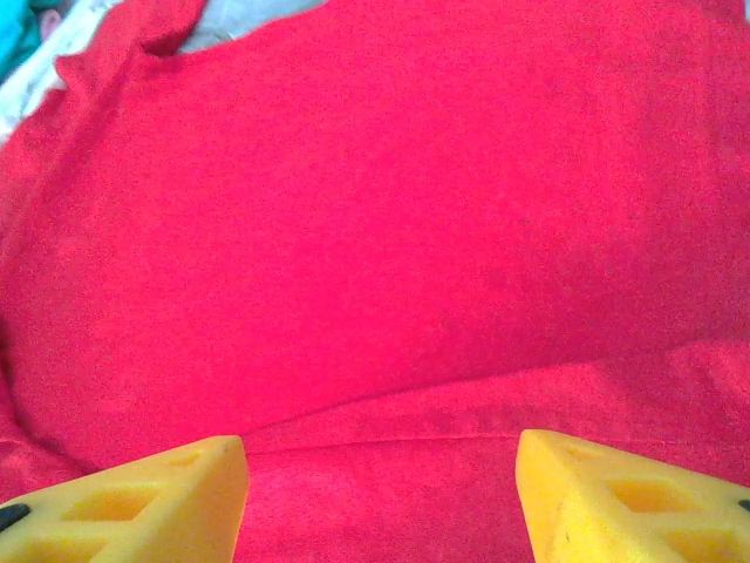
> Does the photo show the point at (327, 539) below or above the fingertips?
below
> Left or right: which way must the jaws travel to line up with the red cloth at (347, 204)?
left
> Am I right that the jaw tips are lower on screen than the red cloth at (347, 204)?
yes
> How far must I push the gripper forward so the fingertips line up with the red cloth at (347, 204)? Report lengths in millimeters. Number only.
157
